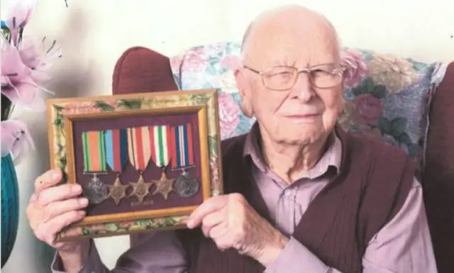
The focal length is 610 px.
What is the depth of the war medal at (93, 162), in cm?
113.4
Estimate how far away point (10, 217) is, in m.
1.51
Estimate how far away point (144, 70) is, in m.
1.54
